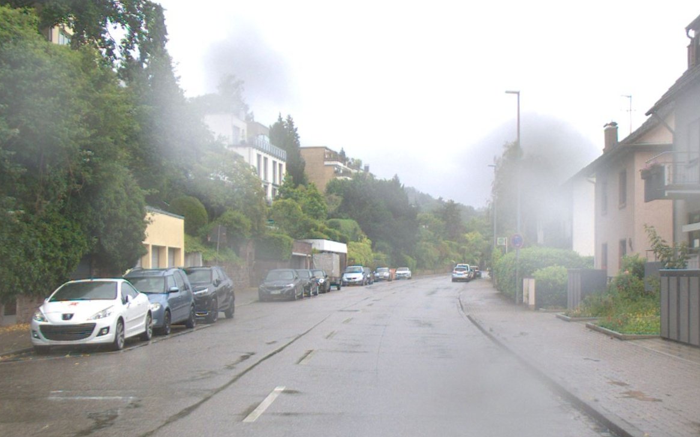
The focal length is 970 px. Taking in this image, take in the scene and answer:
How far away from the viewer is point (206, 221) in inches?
2245

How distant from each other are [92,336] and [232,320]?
10.6m

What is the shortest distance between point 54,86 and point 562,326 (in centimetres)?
1378

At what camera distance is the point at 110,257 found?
3366 cm

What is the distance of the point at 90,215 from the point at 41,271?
3.34 m

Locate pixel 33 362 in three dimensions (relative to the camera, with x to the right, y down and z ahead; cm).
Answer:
(-582, 255, 1807)

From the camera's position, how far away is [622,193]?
1692 inches

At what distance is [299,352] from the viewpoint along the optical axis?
18.1m

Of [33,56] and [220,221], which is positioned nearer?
[33,56]

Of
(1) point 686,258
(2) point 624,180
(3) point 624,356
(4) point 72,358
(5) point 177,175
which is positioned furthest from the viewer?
(5) point 177,175

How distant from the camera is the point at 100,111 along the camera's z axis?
93.9ft

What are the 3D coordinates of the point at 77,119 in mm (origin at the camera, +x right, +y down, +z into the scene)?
(-6871, -2363, 24992)

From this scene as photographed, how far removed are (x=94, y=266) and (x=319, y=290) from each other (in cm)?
2325

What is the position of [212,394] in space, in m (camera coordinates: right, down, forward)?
(-1.77, 2.15, 12.49)

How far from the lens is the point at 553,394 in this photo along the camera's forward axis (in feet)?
41.5

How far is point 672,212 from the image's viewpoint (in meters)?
39.2

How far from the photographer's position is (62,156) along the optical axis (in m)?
26.2

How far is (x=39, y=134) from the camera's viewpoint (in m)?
23.9

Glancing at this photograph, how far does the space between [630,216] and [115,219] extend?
21.2 meters

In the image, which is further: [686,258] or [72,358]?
[686,258]

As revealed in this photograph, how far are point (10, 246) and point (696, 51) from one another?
872 inches

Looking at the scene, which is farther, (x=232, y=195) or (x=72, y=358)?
(x=232, y=195)

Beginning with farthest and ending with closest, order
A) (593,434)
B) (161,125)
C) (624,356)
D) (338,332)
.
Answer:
1. (161,125)
2. (338,332)
3. (624,356)
4. (593,434)
